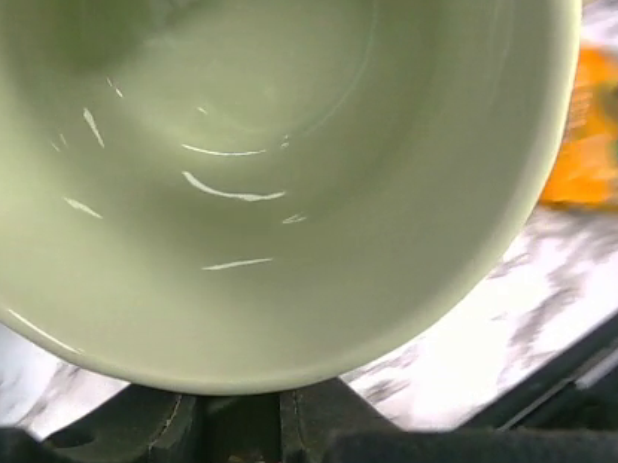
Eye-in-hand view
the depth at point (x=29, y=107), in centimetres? 10.4cm or so.
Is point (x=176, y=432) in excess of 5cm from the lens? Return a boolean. True
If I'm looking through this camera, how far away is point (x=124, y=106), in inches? Approximately 5.2in.
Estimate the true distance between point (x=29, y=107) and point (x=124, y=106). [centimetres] Straight line: 3.0cm.
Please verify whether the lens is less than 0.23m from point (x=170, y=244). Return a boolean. True
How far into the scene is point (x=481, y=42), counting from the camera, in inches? It's roughly 3.7in from the lens.
